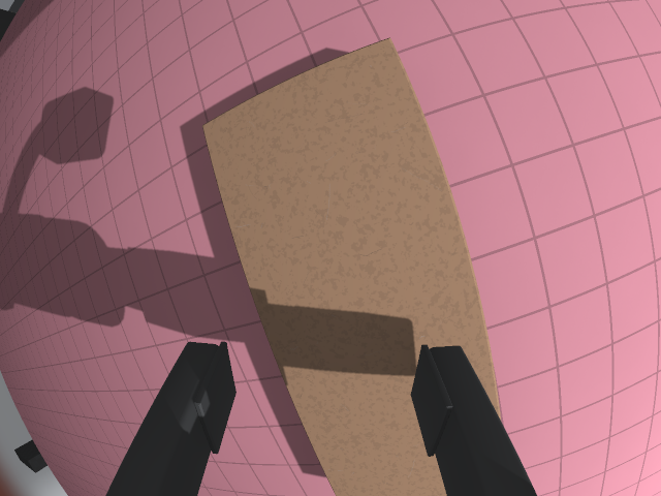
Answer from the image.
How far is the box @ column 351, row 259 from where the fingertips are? Distance is 0.039m.
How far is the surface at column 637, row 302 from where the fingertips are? Distance is 0.144m.
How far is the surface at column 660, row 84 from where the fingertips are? Distance is 0.197m.
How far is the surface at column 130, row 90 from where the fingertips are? Distance is 0.198m.
